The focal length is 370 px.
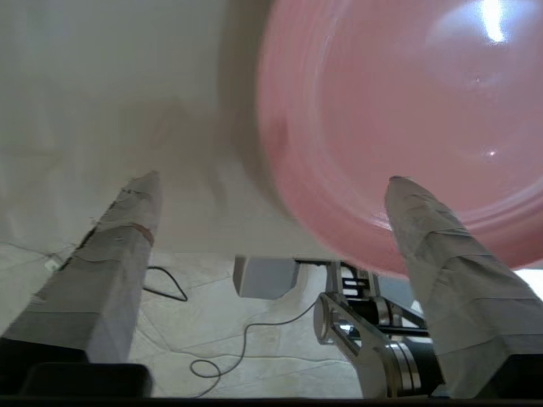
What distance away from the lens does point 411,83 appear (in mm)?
174

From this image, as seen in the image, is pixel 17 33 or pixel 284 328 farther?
pixel 284 328

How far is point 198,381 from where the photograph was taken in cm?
177.9

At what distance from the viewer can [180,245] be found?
214 millimetres

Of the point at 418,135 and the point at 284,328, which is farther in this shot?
the point at 284,328

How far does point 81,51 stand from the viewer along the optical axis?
0.157 metres

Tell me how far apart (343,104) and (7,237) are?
204 mm

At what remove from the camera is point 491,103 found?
182 millimetres

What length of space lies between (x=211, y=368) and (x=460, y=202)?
1.754 m

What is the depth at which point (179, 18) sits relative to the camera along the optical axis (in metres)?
0.153

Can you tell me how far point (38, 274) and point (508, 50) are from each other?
1.656 metres

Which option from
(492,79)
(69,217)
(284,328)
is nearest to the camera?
(492,79)

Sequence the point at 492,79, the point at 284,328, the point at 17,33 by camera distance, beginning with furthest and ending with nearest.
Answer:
the point at 284,328, the point at 492,79, the point at 17,33

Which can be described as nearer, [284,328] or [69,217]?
[69,217]

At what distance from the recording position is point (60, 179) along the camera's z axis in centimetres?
18.8

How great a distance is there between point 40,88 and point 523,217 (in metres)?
0.256

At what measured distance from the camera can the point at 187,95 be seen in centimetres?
17.0

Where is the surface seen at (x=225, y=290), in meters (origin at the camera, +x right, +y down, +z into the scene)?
(-0.184, 0.352, 1.468)

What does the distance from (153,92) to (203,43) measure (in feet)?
0.106

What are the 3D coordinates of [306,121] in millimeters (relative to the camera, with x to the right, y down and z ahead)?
(17, -40, 180)

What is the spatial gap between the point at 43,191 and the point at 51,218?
1.8 cm

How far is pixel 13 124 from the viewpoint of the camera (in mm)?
171

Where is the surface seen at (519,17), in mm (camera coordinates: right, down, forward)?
(104, -78, 163)
